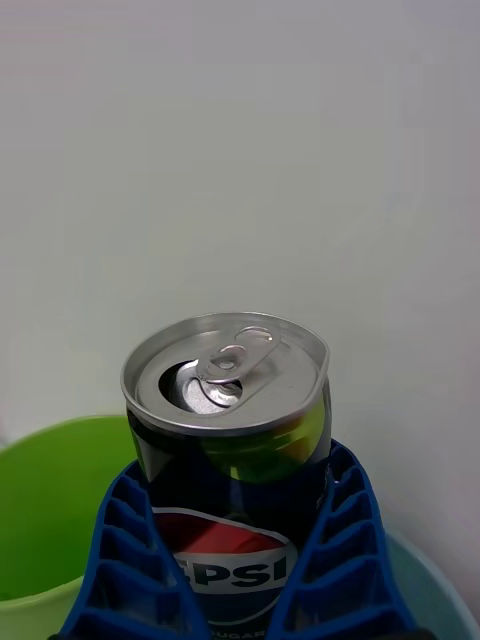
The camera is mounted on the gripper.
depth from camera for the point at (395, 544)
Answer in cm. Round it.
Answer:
around 20cm
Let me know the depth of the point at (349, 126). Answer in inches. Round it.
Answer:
around 7in
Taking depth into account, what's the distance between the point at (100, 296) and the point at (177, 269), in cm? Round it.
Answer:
around 10cm
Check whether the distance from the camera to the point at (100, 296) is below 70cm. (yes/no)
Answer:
yes
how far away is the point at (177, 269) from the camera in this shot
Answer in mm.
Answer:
around 267mm
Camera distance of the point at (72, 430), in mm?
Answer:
around 335mm
